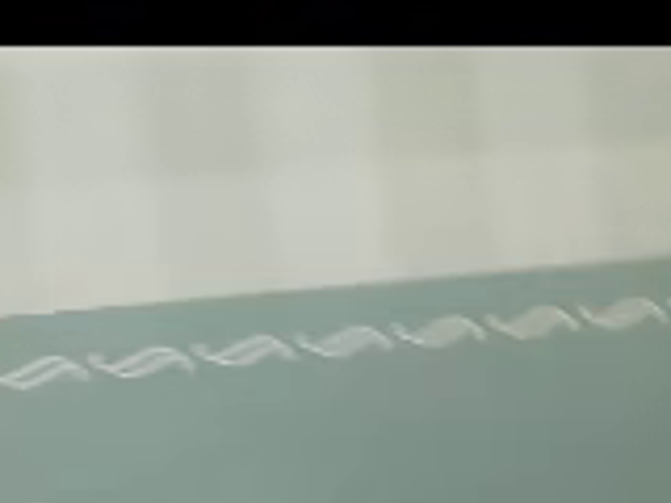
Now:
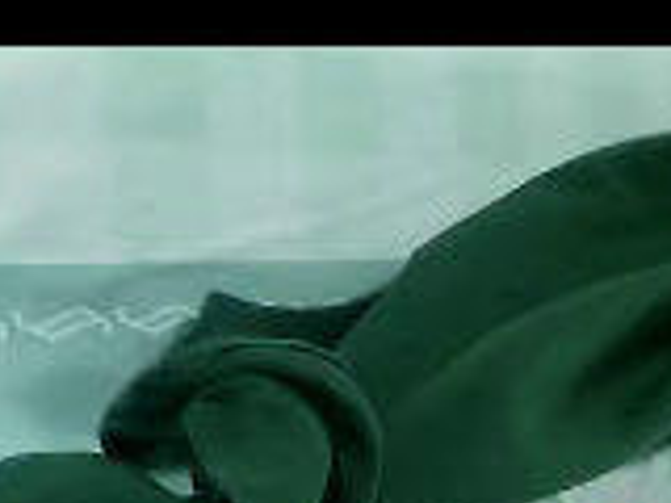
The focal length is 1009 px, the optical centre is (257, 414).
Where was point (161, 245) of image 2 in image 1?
[437, 255]
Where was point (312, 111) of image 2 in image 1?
[603, 97]
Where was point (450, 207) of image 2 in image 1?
out of view
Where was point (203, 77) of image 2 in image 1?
[481, 80]
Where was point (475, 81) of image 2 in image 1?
out of view
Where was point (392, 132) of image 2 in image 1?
out of view
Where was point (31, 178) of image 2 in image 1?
[309, 204]
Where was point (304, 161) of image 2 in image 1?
[593, 152]
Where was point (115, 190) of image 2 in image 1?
[390, 206]
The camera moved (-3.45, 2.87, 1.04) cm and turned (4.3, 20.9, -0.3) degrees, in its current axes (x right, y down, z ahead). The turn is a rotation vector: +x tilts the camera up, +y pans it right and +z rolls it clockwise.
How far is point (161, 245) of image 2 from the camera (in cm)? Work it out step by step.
Match in image 1: (437, 255)
Lens distortion: small
Corrected for the turn = (437, 255) rotated by (-4.3, -20.9, 0.3) degrees = (65, 332)
Disparity in x = 65 - 161 = -96 px
Pixels from centre = 65 - 257 = -192 px
Depth = (focal length * move right - pixels from centre * move ahead) / disparity = (1009 * (-3.45) - (-192) * 1.04) / (-96) = (-3481.05 - (-199.68)) / (-96) = -3281.37 / (-96) = 34.2 cm
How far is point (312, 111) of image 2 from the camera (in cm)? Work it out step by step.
Match in image 1: (603, 97)
Lens distortion: small
Corrected for the turn = (603, 97) rotated by (-4.3, -20.9, 0.3) degrees = (221, 194)
Disparity in x = 221 - 312 = -91 px
Pixels from centre = 221 - 257 = -36 px
Depth = (focal length * move right - pixels from centre * move ahead) / disparity = (1009 * (-3.45) - (-36) * 1.04) / (-91) = (-3481.05 - (-37.44)) / (-91) = -3443.61 / (-91) = 37.8 cm
